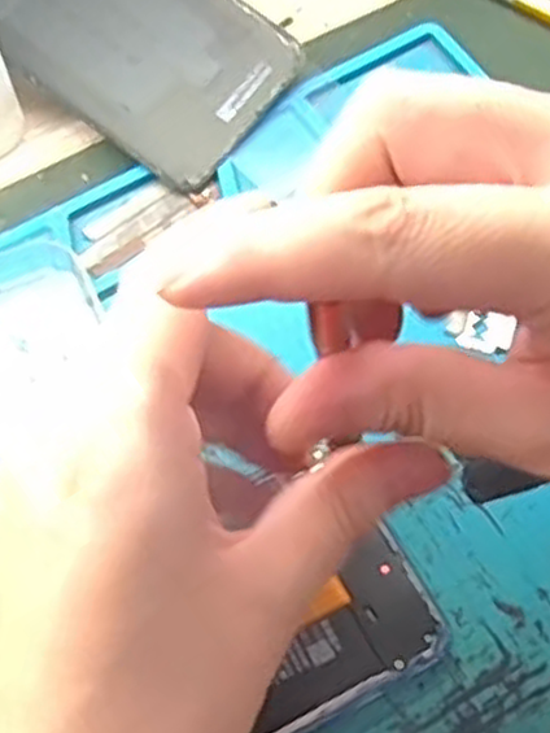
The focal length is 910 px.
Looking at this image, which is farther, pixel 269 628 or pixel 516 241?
pixel 269 628

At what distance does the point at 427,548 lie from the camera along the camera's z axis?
0.898 feet

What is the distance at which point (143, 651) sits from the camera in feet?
0.55

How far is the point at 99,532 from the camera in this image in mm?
168

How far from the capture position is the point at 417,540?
27.5 cm

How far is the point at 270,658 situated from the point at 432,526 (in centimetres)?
10.1

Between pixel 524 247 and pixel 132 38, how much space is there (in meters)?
0.24

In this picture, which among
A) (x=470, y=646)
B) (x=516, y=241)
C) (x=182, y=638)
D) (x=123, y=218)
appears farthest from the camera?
(x=123, y=218)

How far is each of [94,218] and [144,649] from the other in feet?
0.64

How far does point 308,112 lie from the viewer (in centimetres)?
34.7

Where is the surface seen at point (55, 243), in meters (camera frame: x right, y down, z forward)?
(-0.078, -0.043, 0.323)

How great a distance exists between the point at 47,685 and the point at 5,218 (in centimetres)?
21.8

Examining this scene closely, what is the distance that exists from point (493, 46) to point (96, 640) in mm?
296

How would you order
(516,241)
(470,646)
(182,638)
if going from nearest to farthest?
(516,241) → (182,638) → (470,646)

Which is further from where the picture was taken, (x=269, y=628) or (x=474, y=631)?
(x=474, y=631)

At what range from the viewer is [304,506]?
7.79 inches

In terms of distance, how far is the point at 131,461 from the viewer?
0.17m

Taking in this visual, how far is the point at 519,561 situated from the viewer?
0.27 metres

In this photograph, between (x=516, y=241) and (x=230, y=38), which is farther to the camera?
(x=230, y=38)

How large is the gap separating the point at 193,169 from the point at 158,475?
0.603ft

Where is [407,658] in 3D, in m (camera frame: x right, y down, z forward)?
(0.038, 0.083, 0.253)

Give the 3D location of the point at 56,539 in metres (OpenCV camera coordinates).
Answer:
(-0.042, 0.033, 0.171)

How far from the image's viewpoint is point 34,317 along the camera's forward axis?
0.31m
